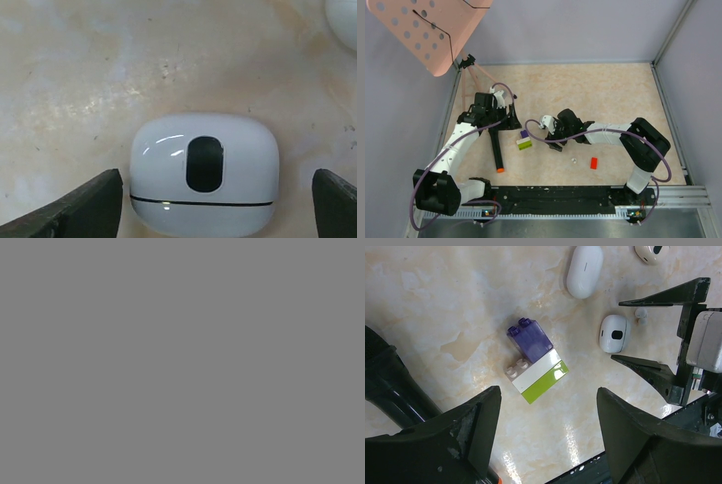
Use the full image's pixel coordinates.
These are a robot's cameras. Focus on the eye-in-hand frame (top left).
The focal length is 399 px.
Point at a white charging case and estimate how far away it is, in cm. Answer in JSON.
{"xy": [203, 174], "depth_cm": 13.4}
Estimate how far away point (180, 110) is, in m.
0.155
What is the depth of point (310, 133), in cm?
15.8
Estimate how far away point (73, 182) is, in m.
0.156
